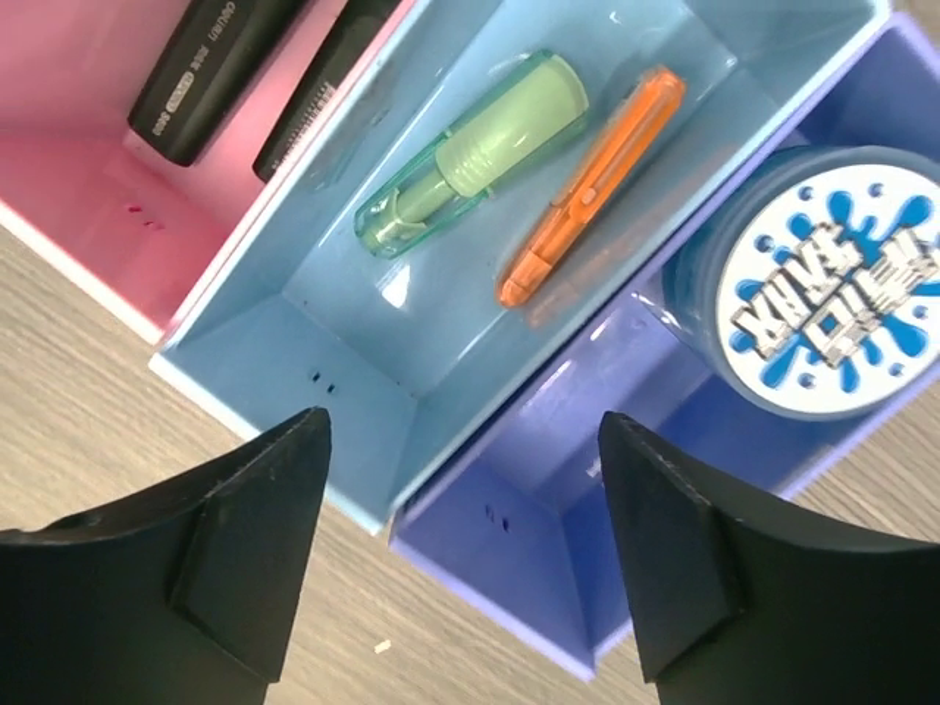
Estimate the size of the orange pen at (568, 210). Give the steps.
Physical size ≈ 8.5 cm
Opposite edges: (499, 300), (675, 74)
Apparent size = sqrt((675 - 499)^2 + (300 - 74)^2) = 286 px
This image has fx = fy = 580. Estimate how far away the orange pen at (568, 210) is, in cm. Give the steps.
Distance = focal length * physical size / apparent size = 580 * 8.5 / 286 = 17.2 cm
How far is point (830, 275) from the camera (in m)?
0.130
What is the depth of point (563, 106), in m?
0.177
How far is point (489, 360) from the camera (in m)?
0.181
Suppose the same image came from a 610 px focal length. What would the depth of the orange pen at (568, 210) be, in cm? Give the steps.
Distance = focal length * physical size / apparent size = 610 * 8.5 / 286 = 18.1 cm
